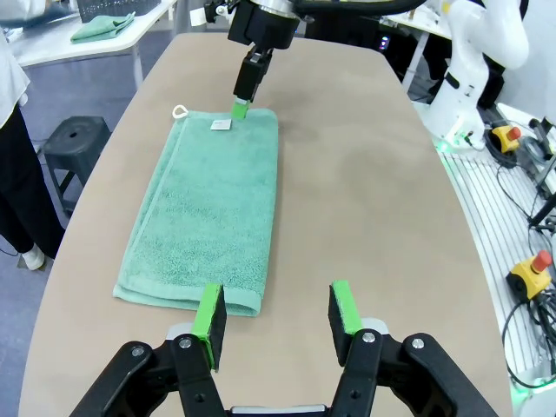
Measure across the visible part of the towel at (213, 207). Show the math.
Real size: about 17.8 cm
Edges: (143, 200), (273, 214)
Apparent size = sqrt((273 - 143)^2 + (214 - 200)^2) = 131 px
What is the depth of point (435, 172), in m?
0.51
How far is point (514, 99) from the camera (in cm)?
232.6
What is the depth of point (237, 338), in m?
0.31
